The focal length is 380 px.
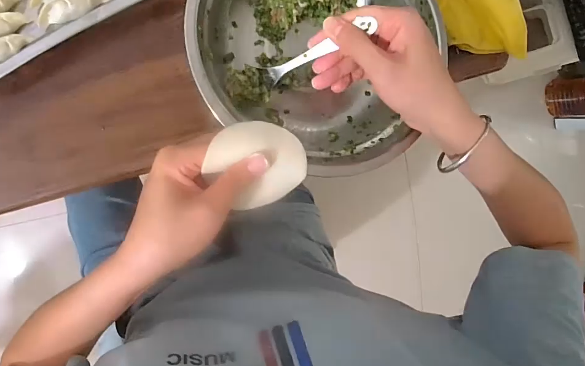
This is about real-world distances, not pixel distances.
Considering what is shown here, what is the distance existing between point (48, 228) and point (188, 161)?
3.550 ft

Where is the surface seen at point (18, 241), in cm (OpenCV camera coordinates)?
(-87.0, 21.8, 97.9)

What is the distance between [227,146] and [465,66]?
0.324 metres

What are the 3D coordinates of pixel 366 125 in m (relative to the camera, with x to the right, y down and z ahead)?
(0.075, -0.056, 0.371)

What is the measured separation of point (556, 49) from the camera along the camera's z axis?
897 mm

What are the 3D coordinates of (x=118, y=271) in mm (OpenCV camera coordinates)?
(-126, 69, 255)

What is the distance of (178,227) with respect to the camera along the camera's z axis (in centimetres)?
24.8

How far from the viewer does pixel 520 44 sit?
385 mm

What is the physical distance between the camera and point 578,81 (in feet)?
3.817

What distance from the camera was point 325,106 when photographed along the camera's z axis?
1.166 feet

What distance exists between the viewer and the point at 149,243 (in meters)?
0.249

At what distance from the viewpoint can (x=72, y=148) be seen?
0.984 ft

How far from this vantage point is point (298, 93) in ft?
1.133

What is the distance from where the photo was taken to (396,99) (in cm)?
25.8
